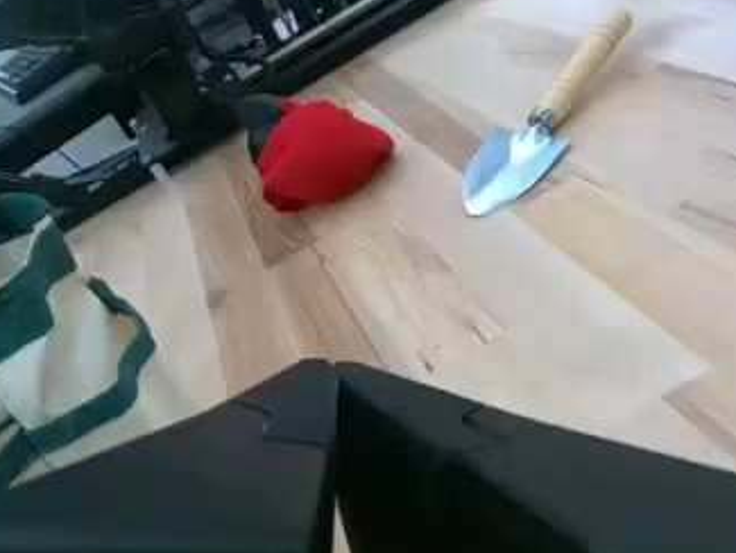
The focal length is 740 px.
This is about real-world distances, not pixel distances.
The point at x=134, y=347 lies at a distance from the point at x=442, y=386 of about fourteen centimetres.
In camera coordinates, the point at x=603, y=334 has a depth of thirty-one centimetres.
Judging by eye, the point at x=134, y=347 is twenty-four centimetres from the camera.
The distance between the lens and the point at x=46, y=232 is twenty-five centimetres.
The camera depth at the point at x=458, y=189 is forty-four centimetres.
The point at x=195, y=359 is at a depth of forty-two centimetres.
